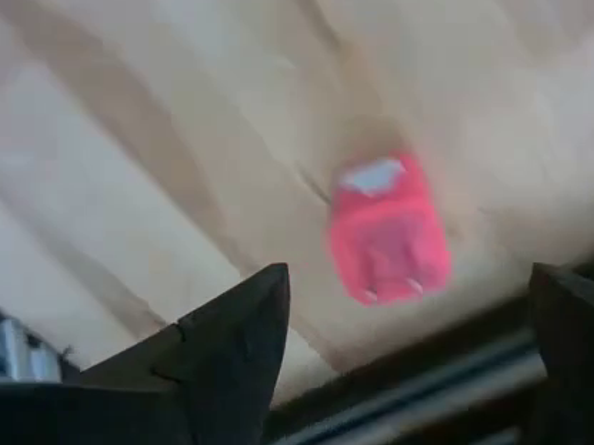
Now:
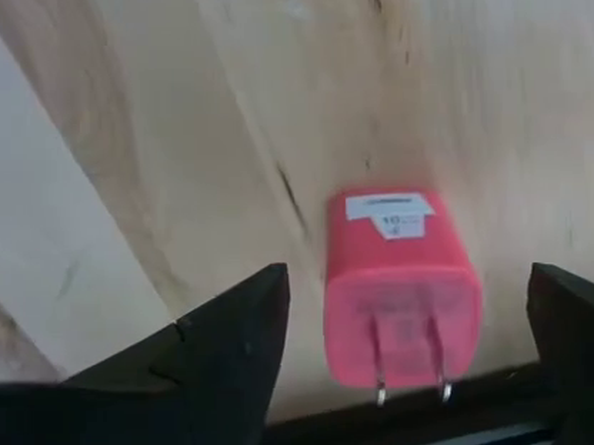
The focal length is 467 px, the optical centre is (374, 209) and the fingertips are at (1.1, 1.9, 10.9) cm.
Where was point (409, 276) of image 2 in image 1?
[380, 215]
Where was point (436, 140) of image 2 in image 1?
[399, 117]
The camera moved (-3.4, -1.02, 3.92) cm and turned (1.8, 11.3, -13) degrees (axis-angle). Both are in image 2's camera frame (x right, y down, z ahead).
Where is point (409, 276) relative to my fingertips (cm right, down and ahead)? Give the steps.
Match in image 1: (380, 215)
Lens distortion: small
Corrected for the turn = (380, 215) rotated by (-1.8, -11.3, 13) degrees = (284, 220)
Parallax in x = 284 - 409 = -125 px
Pixels from centre = 284 - 374 = -90 px
Depth = (focal length × move right - pixels from centre × move ahead) / parallax = (467 × (-3.4) - (-90) × 3.92) / (-125) = (-1587.8 - (-352.8)) / (-125) = -1235 / (-125) = 9.9 cm
Right of the camera = (x - centre x) × depth / focal length = (409 - 374) × 9.9 / 467 = 0.7 cm
Down from the camera = (y - centre y) × depth / focal length = (276 - 209) × 9.9 / 467 = 1.4 cm
From the fingertips = (right, down, depth) - fingertips = (0.7, 1.4, 9.9) - (1.1, 1.9, 10.9) = (-0.4, -0.5, -1.0) cm
Between the fingers? yes
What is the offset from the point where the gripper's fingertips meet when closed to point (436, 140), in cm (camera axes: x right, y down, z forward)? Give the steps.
Match in image 1: (399, 117)
Lens distortion: small
Corrected for the turn = (399, 117) rotated by (-1.8, -11.3, 13) degrees = (326, 129)
Parallax in x = 326 - 436 = -110 px
Pixels from centre = 326 - 374 = -48 px
Depth = (focal length × move right - pixels from centre × move ahead) / parallax = (467 × (-3.4) - (-48) × 3.92) / (-110) = (-1587.8 - (-188.16)) / (-110) = -1399.64 / (-110) = 12.7 cm
Right of the camera = (x - centre x) × depth / focal length = (436 - 374) × 12.7 / 467 = 1.7 cm
Down from the camera = (y - centre y) × depth / focal length = (140 - 209) × 12.7 / 467 = -1.9 cm
From the fingertips = (right, down, depth) - fingertips = (1.7, -1.9, 12.7) - (1.1, 1.9, 10.9) = (0.6, -3.8, 1.8) cm
Between the fingers? no
